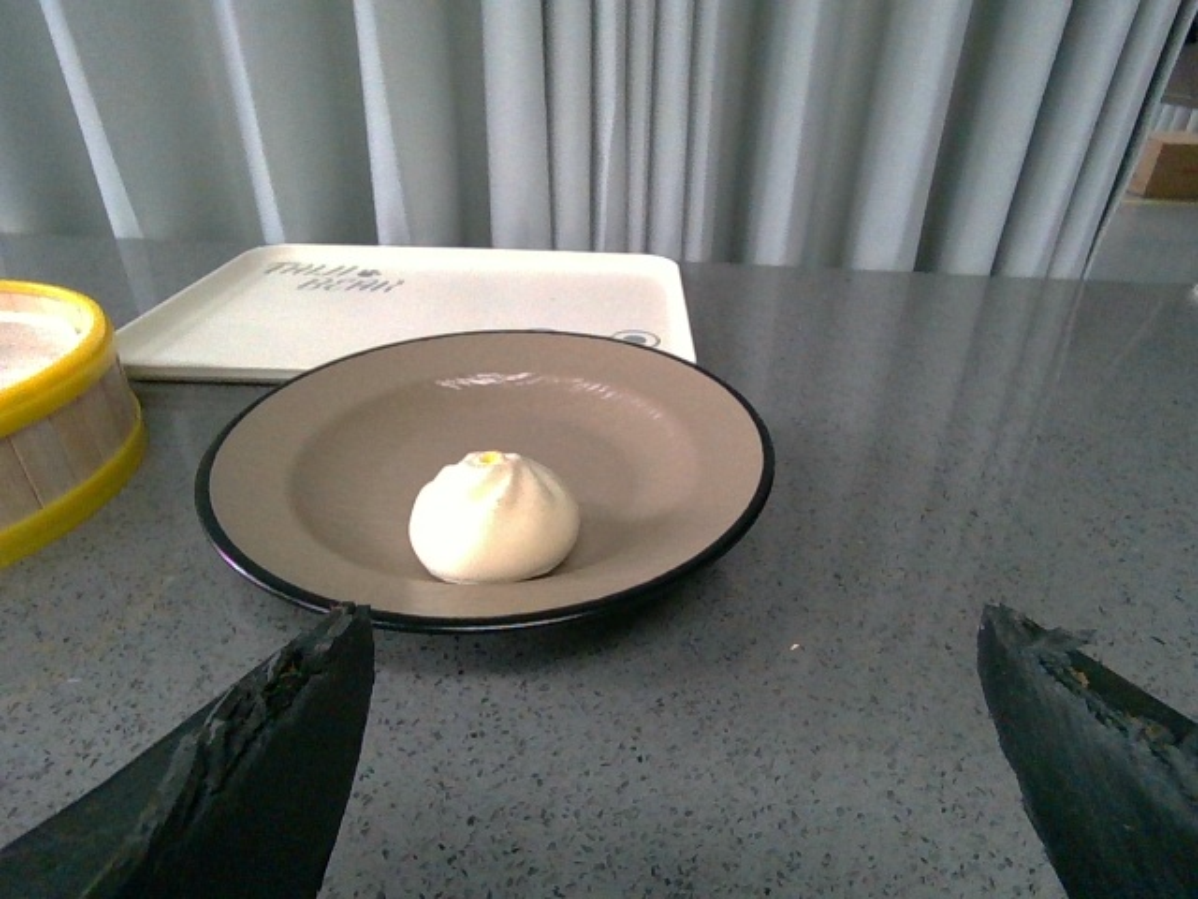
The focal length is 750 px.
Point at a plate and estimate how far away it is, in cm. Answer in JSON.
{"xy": [637, 422], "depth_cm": 35.6}
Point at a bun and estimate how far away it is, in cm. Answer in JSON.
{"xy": [495, 519], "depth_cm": 23.7}
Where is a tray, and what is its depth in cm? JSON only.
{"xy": [468, 300], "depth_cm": 60.8}
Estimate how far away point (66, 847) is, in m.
0.06
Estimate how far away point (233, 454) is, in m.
0.30
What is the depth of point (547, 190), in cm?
68.9
